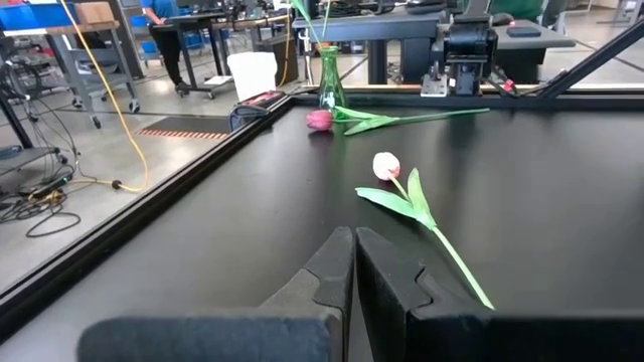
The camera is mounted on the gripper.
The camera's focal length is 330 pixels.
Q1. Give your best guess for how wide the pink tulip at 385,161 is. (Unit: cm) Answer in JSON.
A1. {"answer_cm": 3.4}

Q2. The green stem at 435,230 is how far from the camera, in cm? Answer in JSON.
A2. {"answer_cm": 30.4}

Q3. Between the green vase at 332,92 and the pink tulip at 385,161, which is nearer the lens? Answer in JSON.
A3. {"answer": "pink tulip"}

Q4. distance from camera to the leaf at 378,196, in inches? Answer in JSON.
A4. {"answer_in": 14.4}

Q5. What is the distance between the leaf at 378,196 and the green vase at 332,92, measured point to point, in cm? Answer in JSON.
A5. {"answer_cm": 30.9}

